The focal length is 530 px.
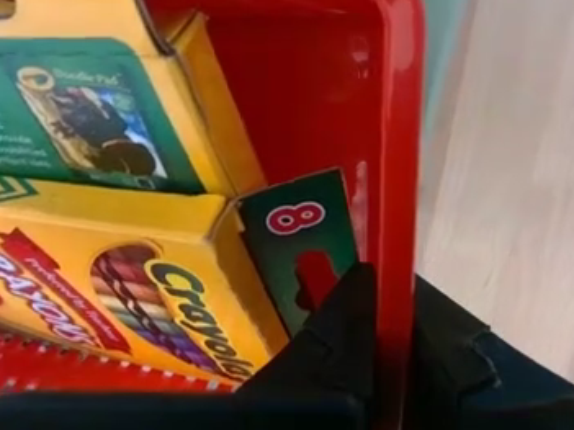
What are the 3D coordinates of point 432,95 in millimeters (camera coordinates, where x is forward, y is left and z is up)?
(282, -80, 65)

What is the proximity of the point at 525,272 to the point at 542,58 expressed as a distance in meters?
0.117

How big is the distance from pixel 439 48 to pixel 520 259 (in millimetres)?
126

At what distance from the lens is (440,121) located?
0.933ft

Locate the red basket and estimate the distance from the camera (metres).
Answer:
[394,108], 0.066 metres

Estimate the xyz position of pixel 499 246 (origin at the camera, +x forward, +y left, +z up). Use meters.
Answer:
(0.292, -0.120, -0.018)

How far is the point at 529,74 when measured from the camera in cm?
26.2

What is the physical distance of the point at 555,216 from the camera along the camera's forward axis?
0.909ft

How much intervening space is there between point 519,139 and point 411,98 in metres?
0.235

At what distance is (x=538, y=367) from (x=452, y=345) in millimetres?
11

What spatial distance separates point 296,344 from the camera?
71mm

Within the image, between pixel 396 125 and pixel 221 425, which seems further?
pixel 396 125

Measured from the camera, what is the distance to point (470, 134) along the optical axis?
0.281 m

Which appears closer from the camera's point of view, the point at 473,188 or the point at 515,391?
the point at 515,391

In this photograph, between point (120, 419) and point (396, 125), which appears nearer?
point (120, 419)

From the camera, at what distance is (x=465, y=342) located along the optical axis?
0.070m

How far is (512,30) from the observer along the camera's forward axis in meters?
0.259

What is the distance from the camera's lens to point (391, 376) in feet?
0.257
